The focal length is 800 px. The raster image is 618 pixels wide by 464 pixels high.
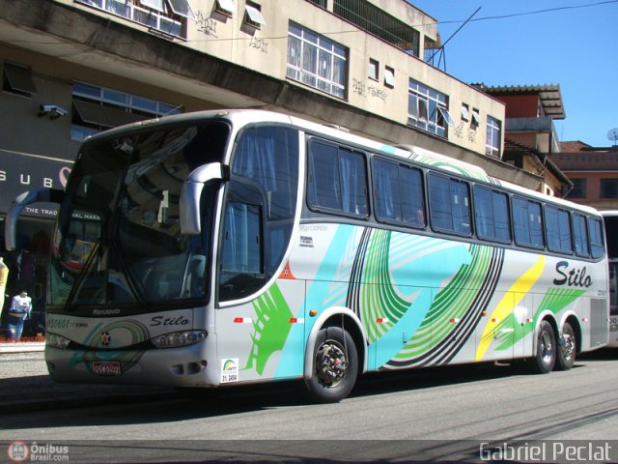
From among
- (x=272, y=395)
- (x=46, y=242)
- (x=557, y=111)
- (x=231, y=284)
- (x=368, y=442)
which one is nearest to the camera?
(x=368, y=442)

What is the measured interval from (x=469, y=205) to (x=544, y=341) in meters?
4.19

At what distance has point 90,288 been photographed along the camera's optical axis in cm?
895

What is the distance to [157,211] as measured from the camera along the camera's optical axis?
8773 millimetres

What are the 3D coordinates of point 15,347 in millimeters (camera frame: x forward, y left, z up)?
(15172, 5533, -2179)

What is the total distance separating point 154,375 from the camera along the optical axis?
837 centimetres

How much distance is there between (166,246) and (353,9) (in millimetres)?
23940

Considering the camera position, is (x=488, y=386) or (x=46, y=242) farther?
(x=46, y=242)

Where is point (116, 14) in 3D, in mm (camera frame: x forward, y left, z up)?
(17250, 4135, 4674)

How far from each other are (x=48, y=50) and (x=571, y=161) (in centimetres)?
4973

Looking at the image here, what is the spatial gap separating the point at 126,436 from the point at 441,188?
273 inches

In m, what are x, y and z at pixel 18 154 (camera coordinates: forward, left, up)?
(16.06, 5.80, 1.55)

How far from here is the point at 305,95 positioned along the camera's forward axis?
21.1m

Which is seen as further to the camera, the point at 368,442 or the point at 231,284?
the point at 231,284

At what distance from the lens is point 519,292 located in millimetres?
14875

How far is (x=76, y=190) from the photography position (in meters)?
9.66

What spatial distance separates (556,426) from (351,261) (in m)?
3.33

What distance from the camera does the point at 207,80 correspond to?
18406 millimetres

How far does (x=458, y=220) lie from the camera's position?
1295 cm

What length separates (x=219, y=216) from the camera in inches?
336

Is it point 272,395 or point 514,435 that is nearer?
point 514,435

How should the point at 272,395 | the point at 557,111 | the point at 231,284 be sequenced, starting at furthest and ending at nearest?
the point at 557,111
the point at 272,395
the point at 231,284

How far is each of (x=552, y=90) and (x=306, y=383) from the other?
4441cm
